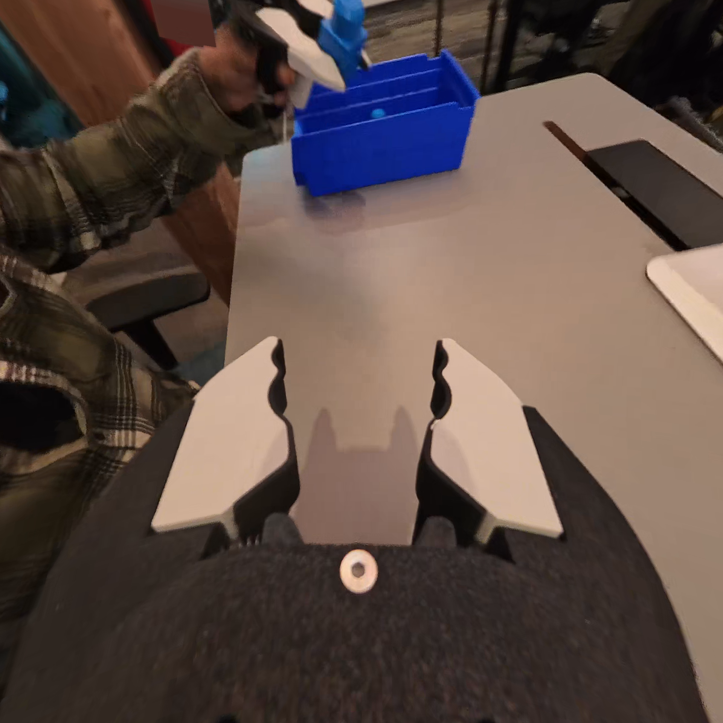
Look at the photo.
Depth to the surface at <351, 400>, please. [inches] The depth is 13.2 inches.
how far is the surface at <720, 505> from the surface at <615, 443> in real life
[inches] That's roughly 3.0 inches.
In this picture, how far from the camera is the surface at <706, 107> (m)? It's about 1.711 meters away.
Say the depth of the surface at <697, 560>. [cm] Looks like 22.9 centimeters.
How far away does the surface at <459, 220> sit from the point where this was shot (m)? Maybe 0.461 meters.
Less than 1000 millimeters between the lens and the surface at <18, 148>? nope
